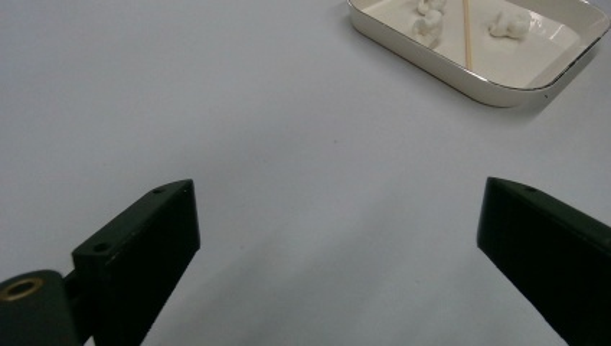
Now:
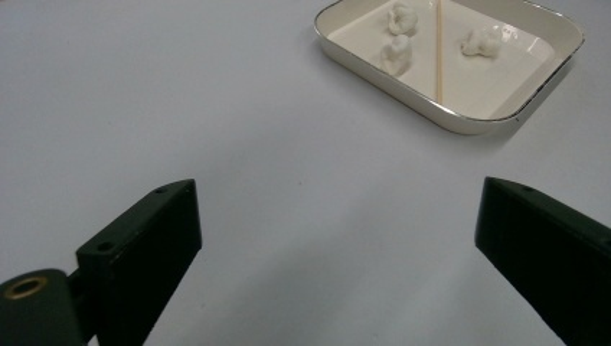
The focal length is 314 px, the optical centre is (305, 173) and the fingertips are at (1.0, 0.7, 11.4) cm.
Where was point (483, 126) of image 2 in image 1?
[516, 95]
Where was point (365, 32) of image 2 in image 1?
[395, 10]
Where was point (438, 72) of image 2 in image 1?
[467, 49]
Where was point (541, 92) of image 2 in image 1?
[572, 68]
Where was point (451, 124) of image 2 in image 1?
[484, 95]
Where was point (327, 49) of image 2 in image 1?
[358, 24]
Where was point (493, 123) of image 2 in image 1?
[527, 92]
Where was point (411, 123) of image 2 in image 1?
[442, 93]
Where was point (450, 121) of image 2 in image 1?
[483, 91]
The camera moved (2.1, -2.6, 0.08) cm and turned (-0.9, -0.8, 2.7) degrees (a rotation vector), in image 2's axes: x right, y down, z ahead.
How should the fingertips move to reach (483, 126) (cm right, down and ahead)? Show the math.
Match in image 1: (516, 95)
Lens distortion: small
With the camera's turn undone = (516, 95) rotated by (0.9, 0.8, -2.7) degrees = (519, 79)
Disparity in y = 79 - 126 = -47 px
Pixels from centre = 79 - 173 = -94 px
Depth = (focal length * move down - pixels from centre * move ahead) / disparity = (314 * (-2.6) - (-94) * 0.08) / (-47) = (-816.4 - (-7.52)) / (-47) = -808.88 / (-47) = 17.2 cm
Right of the camera = (x - centre x) * depth / focal length = (483 - 305) * 17.2 / 314 = 9.8 cm
Down from the camera = (y - centre y) * depth / focal length = (126 - 173) * 17.2 / 314 = -2.6 cm
Offset = (right, down, depth) - fingertips = (9.8, -2.6, 17.2) - (1.0, 0.7, 11.4) = (8.8, -3.3, 5.8) cm
Between the fingers? no
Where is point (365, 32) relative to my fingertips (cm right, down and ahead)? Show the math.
Match in image 1: (395, 10)
Lens distortion: small
With the camera's turn undone = (395, 10) rotated by (0.9, 0.8, -2.7) degrees = (393, -1)
Disparity in y = -1 - 32 = -33 px
Pixels from centre = -1 - 173 = -174 px
Depth = (focal length * move down - pixels from centre * move ahead) / disparity = (314 * (-2.6) - (-174) * 0.08) / (-33) = (-816.4 - (-13.92)) / (-33) = -802.48 / (-33) = 24.3 cm
Right of the camera = (x - centre x) * depth / focal length = (365 - 305) * 24.3 / 314 = 4.6 cm
Down from the camera = (y - centre y) * depth / focal length = (32 - 173) * 24.3 / 314 = -10.9 cm
Offset = (right, down, depth) - fingertips = (4.6, -10.9, 24.3) - (1.0, 0.7, 11.4) = (3.6, -11.6, 12.9) cm
Between the fingers? no
